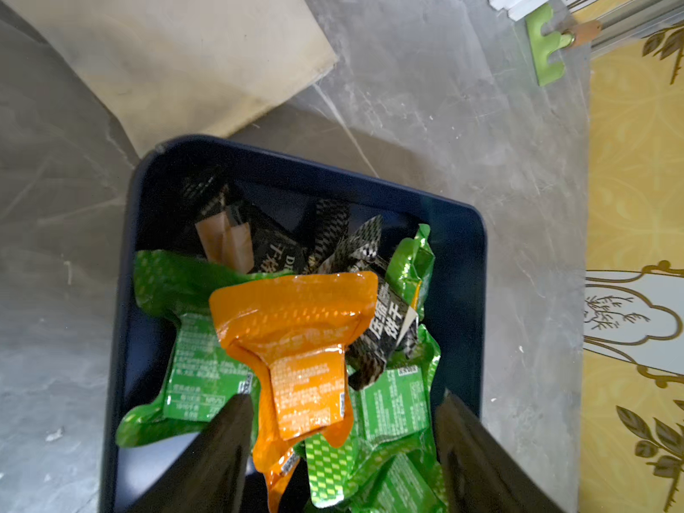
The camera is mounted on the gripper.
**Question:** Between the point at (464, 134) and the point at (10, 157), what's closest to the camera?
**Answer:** The point at (10, 157)

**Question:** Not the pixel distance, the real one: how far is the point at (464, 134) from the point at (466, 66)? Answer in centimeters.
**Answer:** 6.2 centimeters

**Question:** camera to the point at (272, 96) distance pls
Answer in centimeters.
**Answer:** 15.6 centimeters

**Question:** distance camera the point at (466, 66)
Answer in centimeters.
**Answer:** 26.7 centimeters

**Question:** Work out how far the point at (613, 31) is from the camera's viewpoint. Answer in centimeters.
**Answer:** 44.3 centimeters

